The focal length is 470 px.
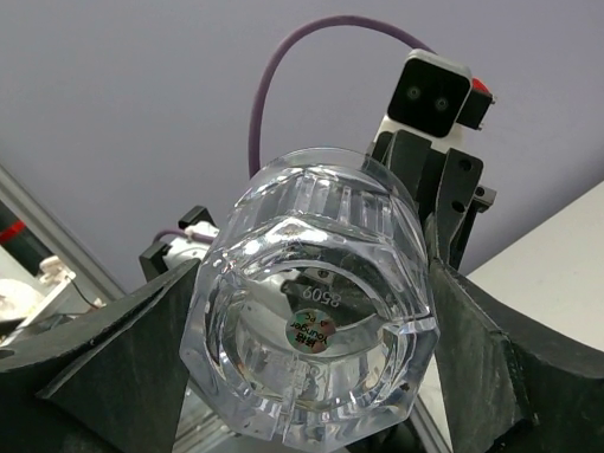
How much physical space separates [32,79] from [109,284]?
1.108 feet

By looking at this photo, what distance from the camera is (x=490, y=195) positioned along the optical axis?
0.875 feet

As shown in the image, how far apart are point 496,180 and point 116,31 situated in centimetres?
67.6

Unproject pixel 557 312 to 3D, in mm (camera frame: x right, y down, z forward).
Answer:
(365, 124, 643)

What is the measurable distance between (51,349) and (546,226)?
869 mm

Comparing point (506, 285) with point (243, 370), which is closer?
point (243, 370)

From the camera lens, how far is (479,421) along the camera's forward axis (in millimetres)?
95

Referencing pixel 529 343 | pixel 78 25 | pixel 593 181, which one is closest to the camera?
pixel 529 343

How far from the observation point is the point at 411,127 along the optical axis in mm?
285

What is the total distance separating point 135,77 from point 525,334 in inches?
29.10

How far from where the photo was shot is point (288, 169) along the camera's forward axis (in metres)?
0.16

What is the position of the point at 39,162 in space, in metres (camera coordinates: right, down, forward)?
(-0.404, -0.099, 0.738)

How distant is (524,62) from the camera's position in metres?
0.77

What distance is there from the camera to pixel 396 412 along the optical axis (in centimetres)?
12.7

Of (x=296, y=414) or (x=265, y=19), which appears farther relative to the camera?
(x=265, y=19)

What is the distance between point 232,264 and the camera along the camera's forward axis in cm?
12.3

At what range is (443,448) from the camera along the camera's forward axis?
582 mm

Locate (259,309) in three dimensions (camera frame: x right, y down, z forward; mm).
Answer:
(-11, 22, 127)

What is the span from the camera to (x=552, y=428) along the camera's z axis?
0.06 metres

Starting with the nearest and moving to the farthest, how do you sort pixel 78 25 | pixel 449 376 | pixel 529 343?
pixel 529 343 < pixel 449 376 < pixel 78 25

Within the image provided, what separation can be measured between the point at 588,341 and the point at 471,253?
0.31 metres

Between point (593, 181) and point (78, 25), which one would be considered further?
point (593, 181)
